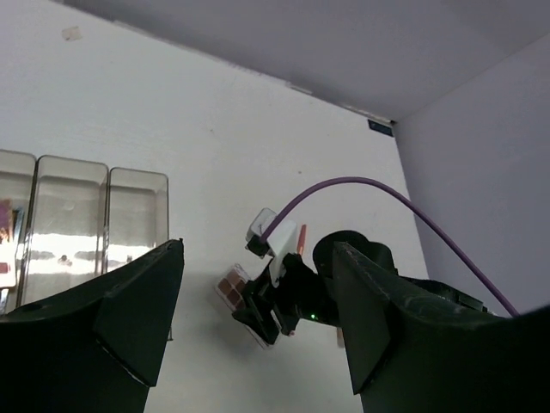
1. how far away is the spot at pixel (152, 177) from the camera in this shot
Reply in plain English.
The spot at pixel (152, 177) has a depth from the camera of 21.0 in.
2. Depth estimate for the spot at pixel (535, 48), please. Reply in plain English.
The spot at pixel (535, 48) sits 29.9 in from the camera.
3. If I drew a straight line from the spot at pixel (315, 221) to the spot at pixel (441, 290), how long would it be? Reply in plain English.
The 3D distance between the spot at pixel (315, 221) and the spot at pixel (441, 290) comes to 15.0 in.
4. Compared with the spot at pixel (441, 290), is the spot at pixel (315, 221) farther from the camera? Reply YES or NO.
YES
5. Tell me how far into the scene the spot at pixel (14, 304) sits, measured from the camera. Reply in plain English.
The z-distance from the camera to the spot at pixel (14, 304) is 15.1 in.
